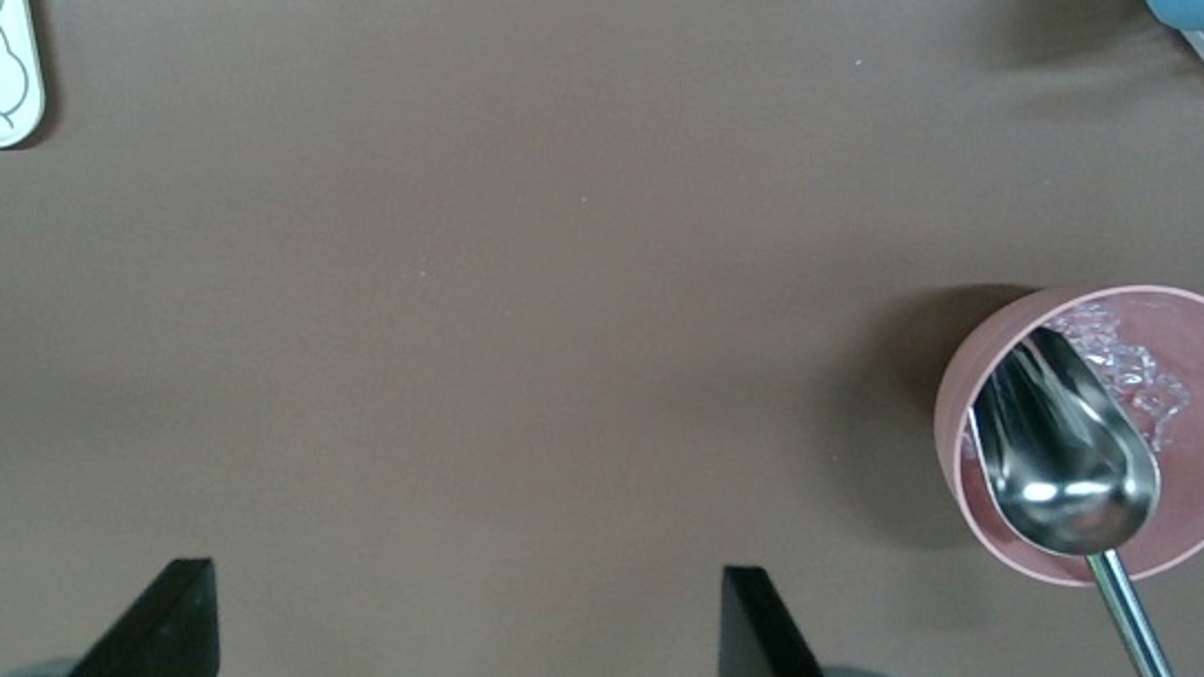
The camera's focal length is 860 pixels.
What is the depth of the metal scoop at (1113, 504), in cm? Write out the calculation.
True size ≈ 8.0 cm
Edge pixels: (1050, 551), (1159, 471)
Apparent size = √((1159 - 1050)² + (551 - 471)²) = 135 px
Distance from the camera = focal length × true size / apparent size = 860 × 8.0 / 135 = 51.0 cm
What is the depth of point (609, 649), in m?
0.643
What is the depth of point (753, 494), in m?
0.615
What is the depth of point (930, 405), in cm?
60.1
